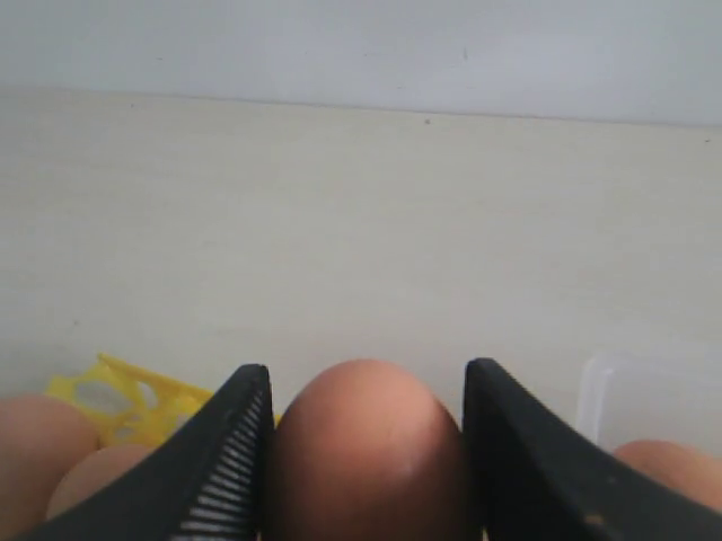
Tell me the distance from the viewpoint to the brown egg at x=367, y=452. (in cm) Number only.
9.4
farther from camera: point x=508, y=254 or point x=230, y=221?
point x=230, y=221
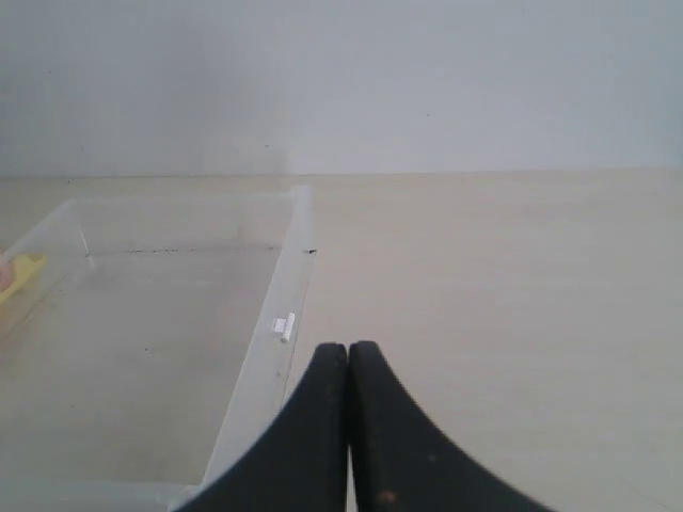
Tell me the distance from the viewpoint to point x=543, y=144. (in cm) Number only.
67.3
farther from camera: point x=505, y=251 or point x=235, y=410?
point x=505, y=251
